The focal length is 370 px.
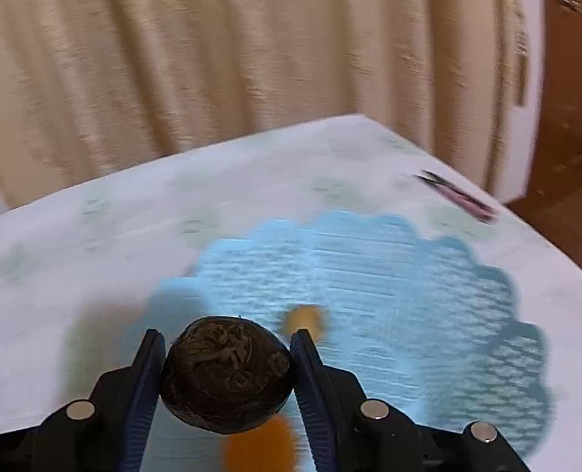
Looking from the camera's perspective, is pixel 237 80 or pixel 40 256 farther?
pixel 237 80

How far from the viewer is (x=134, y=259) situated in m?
0.315

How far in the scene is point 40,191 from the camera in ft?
1.946

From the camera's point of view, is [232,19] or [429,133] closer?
[232,19]

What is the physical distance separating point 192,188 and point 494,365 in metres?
0.342

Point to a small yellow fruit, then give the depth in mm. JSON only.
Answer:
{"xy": [304, 317], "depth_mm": 218}

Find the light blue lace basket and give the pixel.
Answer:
(411, 286)

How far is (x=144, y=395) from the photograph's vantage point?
83 millimetres

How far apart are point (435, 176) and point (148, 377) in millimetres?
358

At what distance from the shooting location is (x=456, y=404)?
17.3cm

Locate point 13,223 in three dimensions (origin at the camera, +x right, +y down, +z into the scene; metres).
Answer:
(-0.338, -0.018, 0.367)

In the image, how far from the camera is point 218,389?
100mm

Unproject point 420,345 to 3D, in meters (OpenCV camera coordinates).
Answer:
(0.080, 0.065, 0.211)

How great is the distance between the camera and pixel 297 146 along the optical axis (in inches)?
17.77

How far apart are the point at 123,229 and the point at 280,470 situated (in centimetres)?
29.4

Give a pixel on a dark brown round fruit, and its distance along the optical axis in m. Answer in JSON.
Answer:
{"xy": [229, 374], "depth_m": 0.102}

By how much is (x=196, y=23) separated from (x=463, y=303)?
62.1 cm

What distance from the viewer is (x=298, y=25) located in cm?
65.6

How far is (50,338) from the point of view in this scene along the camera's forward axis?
0.801 ft

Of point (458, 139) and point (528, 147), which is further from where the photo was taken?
point (528, 147)
